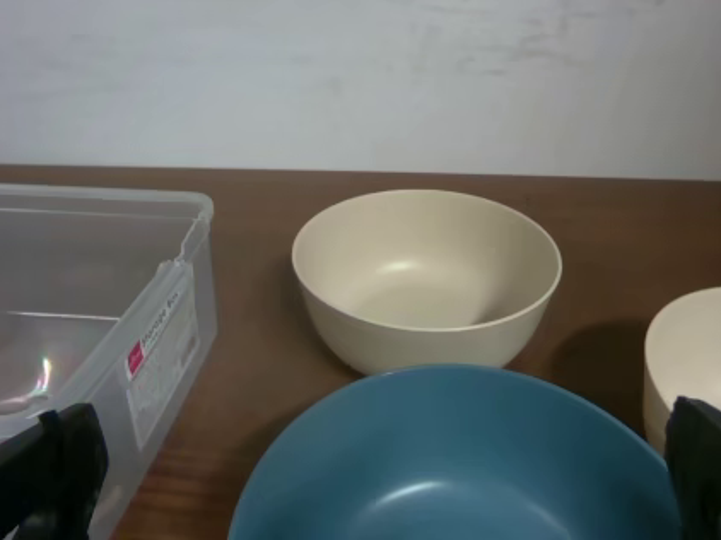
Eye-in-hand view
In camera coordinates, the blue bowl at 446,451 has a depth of ten inches.
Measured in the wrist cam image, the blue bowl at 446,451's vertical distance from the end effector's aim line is five inches down.
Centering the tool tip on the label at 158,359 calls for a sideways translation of four inches to the left.
